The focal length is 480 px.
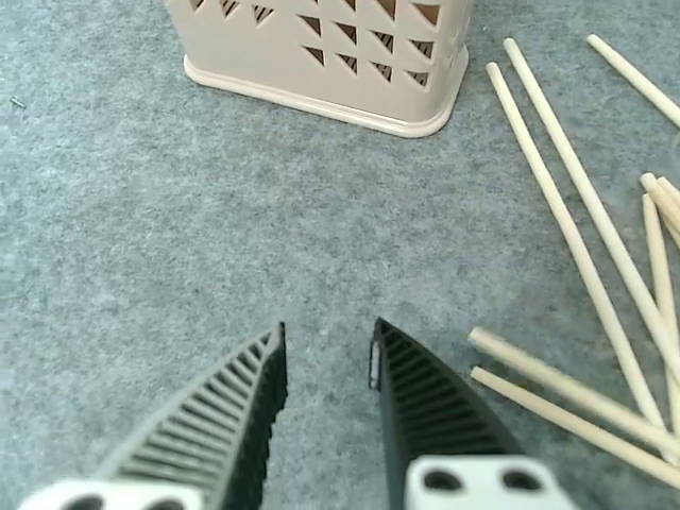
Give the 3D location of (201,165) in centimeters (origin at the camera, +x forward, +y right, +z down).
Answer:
(23.5, -6.7, -4.5)

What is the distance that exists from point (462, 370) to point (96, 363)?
14.8 centimetres

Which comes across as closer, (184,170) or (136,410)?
(136,410)

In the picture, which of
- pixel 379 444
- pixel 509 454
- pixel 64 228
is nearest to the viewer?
pixel 509 454

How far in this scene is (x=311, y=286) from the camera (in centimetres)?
20.5

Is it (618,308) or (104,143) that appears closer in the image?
(618,308)

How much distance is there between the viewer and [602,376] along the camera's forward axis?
18.2 cm

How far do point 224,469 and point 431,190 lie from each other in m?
0.166

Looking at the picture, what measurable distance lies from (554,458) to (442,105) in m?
0.158

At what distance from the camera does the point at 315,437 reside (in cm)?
18.1

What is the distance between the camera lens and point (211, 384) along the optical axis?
10.1cm

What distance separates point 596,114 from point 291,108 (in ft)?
0.486

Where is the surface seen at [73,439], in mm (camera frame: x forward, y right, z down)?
(184, -102, 70)

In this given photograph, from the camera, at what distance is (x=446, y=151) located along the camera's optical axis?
227 millimetres

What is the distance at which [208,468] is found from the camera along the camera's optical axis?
8.1 centimetres

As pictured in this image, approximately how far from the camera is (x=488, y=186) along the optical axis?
218 mm

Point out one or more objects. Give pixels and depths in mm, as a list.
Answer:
- basket (320, 54): 216 mm

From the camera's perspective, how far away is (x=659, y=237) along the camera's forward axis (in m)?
0.197
